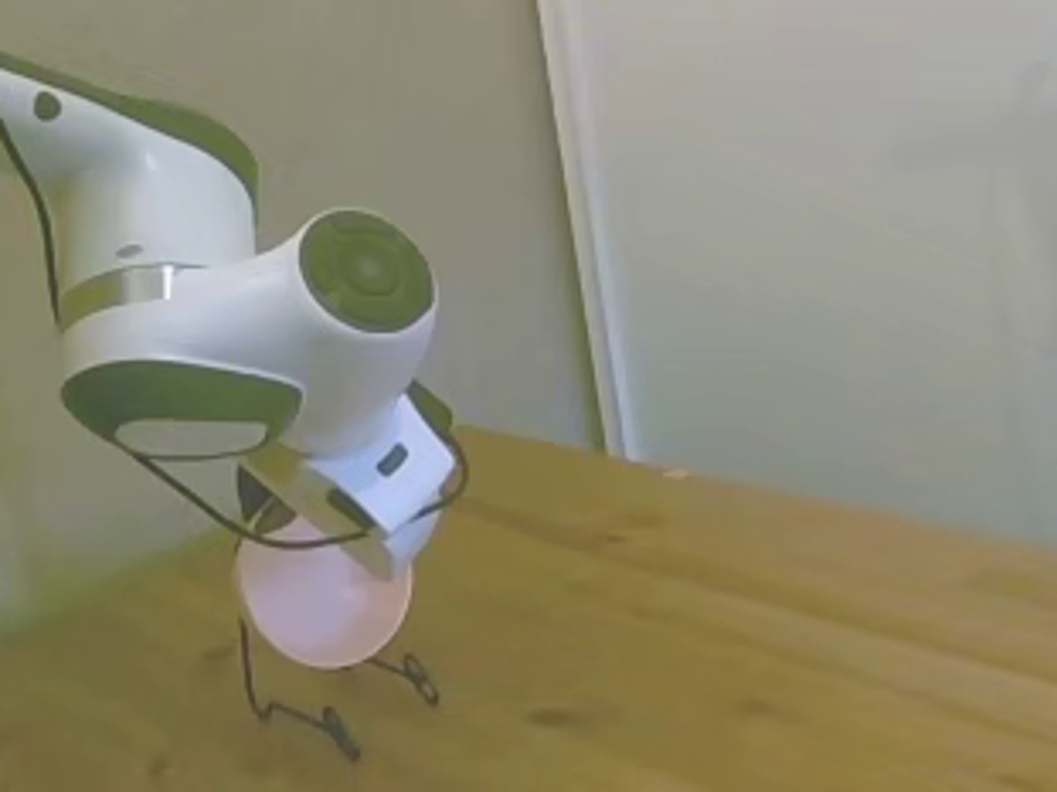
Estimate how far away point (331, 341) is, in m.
0.630
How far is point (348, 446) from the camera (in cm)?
72.7
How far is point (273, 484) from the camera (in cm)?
81.4
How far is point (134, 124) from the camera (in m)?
0.661
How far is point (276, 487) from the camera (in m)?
0.815
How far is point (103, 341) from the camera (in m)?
0.614
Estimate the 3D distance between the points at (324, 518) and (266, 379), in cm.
19.2
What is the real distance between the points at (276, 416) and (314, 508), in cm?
17.1
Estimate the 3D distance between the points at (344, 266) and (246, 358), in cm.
6.3
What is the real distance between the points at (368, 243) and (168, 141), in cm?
11.8
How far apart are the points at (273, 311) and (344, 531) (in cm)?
22.4
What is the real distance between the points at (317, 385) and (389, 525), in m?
0.124
